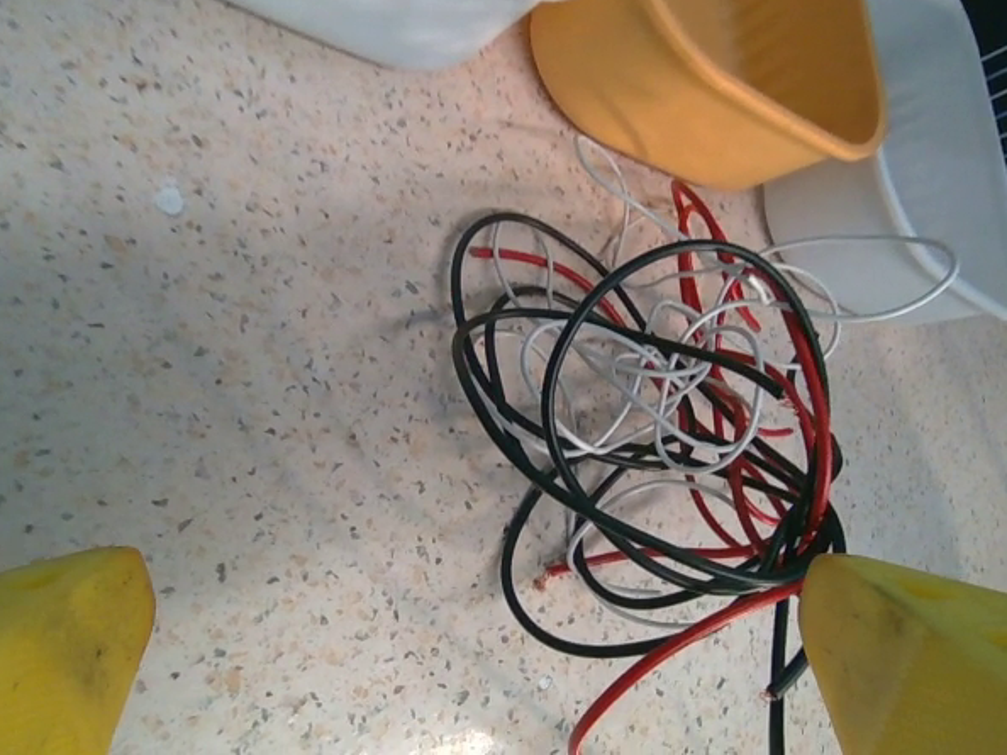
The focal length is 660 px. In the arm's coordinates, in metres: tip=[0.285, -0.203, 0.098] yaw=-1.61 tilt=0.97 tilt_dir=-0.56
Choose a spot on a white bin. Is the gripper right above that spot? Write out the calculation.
White bin: pixel (406, 4)
Spot straight below the gripper: (265, 580)
Gap right in the image ≈ 0.009 m
Gap up in the image ≈ 0.150 m
Image right, in the arm's axes = (cos(yaw), sin(yaw)) = (cos(-1.61), sin(-1.61)) = (-0.039, -0.999)
Image up, in the arm's axes = (-sin(yaw), cos(yaw)) = (0.999, -0.039)
Move = gap right · image right + gap up · image up = 0.009 · (-0.039, -0.999) + 0.150 · (0.999, -0.039) = (0.149, -0.015) m
New position = tip + move = (0.285, -0.203) + (0.149, -0.015) = (0.434, -0.218) m
Length of the move = √(0.149² + (-0.015)²) = 0.150 m
Lined up (within 0.02 m)? 0.150 ≥ 0.02, so no
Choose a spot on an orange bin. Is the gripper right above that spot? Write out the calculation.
Orange bin: pixel (778, 85)
Spot straight below the gripper: (265, 580)
Gap right in the image ≈ 0.212 m
Gap up in the image ≈ 0.223 m
Image right, in the arm's axes = (cos(yaw), sin(yaw)) = (cos(-1.61), sin(-1.61)) = (-0.039, -0.999)
Image up, in the arm's axes = (-sin(yaw), cos(yaw)) = (0.999, -0.039)
Move = gap right · image right + gap up · image up = 0.212 · (-0.039, -0.999) + 0.223 · (0.999, -0.039) = (0.215, -0.220) m
New position = tip + move = (0.285, -0.203) + (0.215, -0.220) = (0.500, -0.423) m
Length of the move = √(0.215² + (-0.220)²) = 0.308 m
Lined up (within 0.02 m)? 0.308 ≥ 0.02, so no
